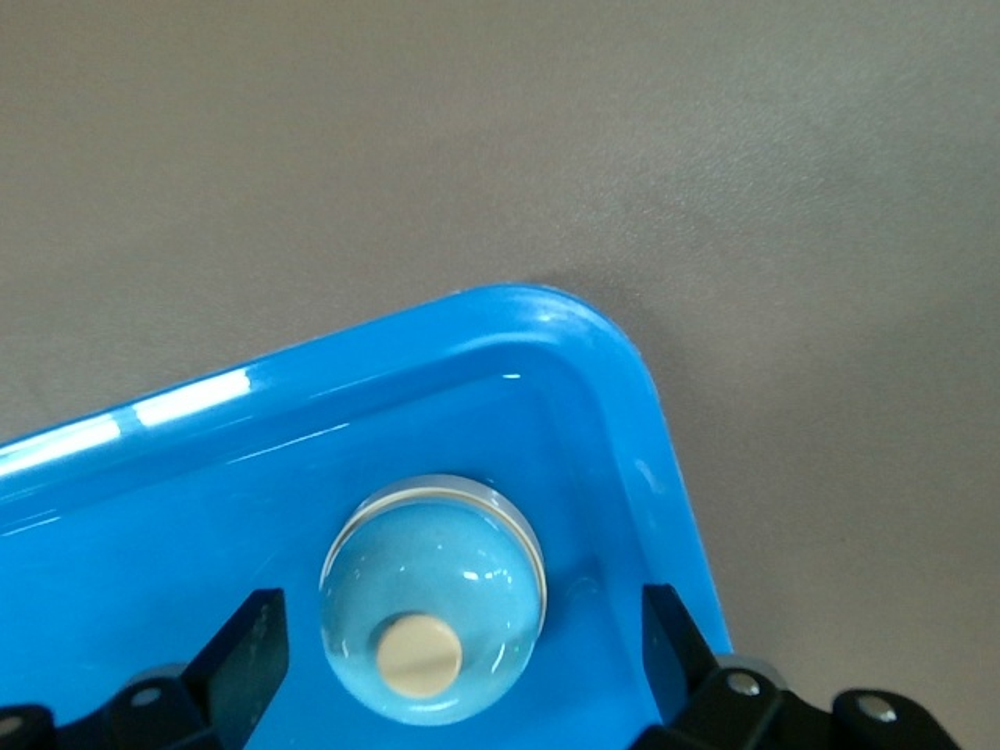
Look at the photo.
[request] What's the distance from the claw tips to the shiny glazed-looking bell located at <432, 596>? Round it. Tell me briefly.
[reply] My estimate: 2 centimeters.
